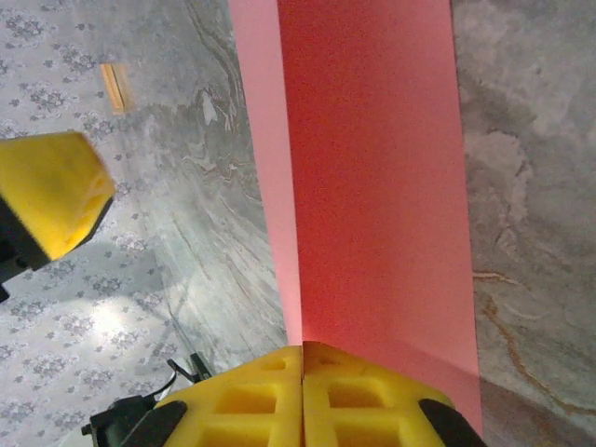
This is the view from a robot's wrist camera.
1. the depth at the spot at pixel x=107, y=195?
About 16.4 cm.
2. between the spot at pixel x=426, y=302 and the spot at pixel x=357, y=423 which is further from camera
The spot at pixel x=426, y=302.
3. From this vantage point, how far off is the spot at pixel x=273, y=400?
About 7.0 cm.
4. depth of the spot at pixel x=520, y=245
About 6.9 cm.
